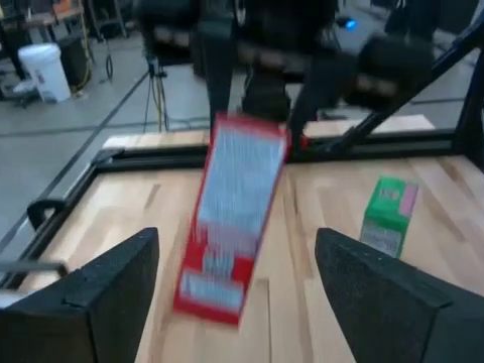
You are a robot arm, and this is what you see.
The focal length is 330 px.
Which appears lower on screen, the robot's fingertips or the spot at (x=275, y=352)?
the spot at (x=275, y=352)
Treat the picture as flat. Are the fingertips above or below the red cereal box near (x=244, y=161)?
below
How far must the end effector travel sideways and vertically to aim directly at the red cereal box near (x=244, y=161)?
right by 0.009 m and up by 0.007 m
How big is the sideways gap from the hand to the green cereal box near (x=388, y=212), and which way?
right by 0.170 m
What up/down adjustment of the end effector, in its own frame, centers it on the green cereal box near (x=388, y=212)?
down by 0.082 m
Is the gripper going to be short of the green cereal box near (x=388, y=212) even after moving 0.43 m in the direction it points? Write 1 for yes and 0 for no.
0
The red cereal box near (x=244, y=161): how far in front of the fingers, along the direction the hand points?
0.072 m
